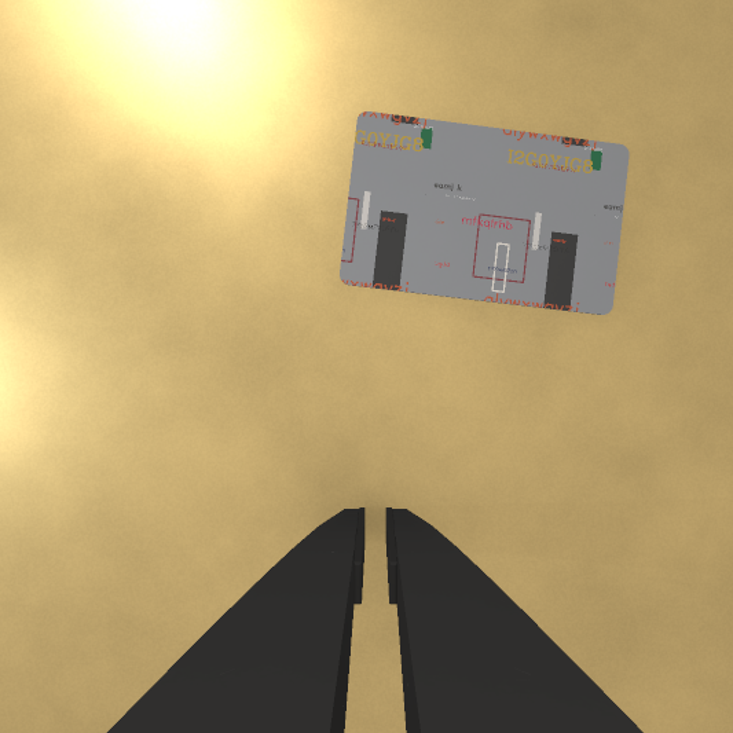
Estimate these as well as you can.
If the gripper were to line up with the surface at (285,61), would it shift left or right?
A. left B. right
A
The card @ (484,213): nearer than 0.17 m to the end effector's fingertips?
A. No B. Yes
B
